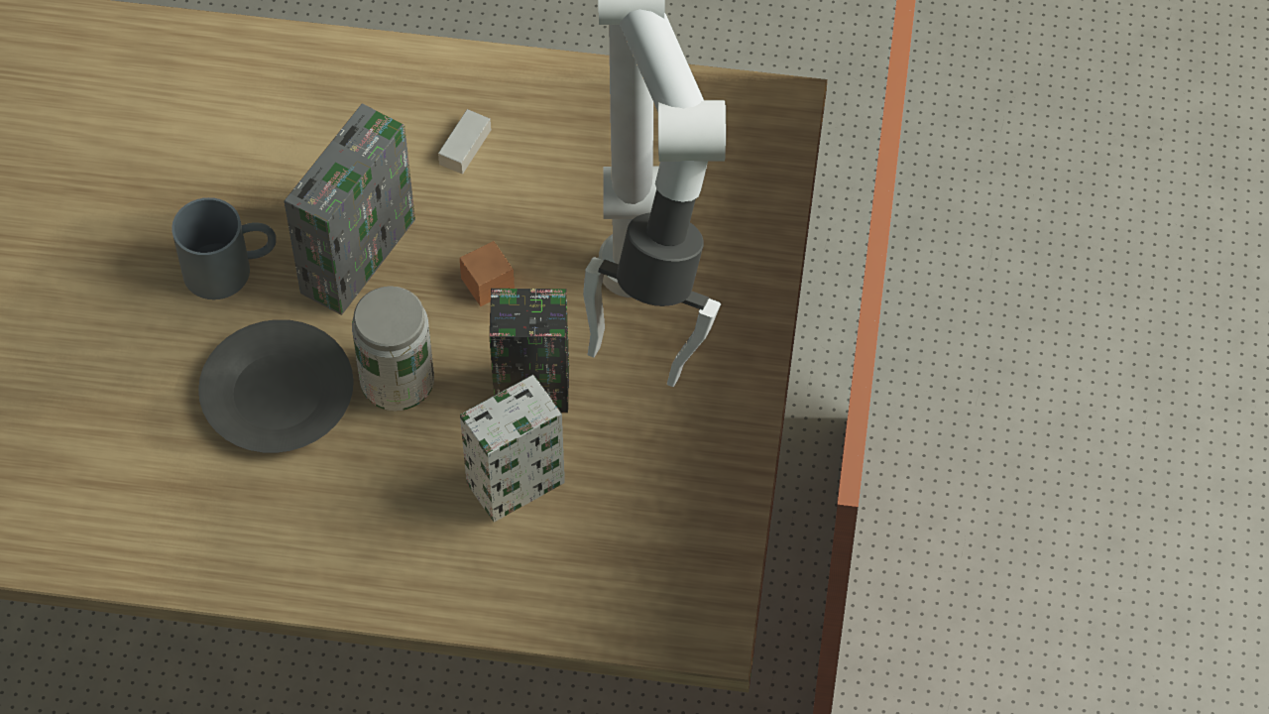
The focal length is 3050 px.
- the cube @ (x=486, y=272) z distance from camera: 3.54 m.
- the spot at (x=299, y=374) z distance from camera: 3.52 m.
- the spot at (x=256, y=399) z distance from camera: 3.50 m.
- the box @ (x=464, y=141) z distance from camera: 3.66 m.
- the spot at (x=469, y=127) z distance from camera: 3.67 m.
- the spot at (x=370, y=397) z distance from camera: 3.48 m.
- the box @ (x=464, y=141) to the spot at (x=222, y=235) straight line: 0.31 m.
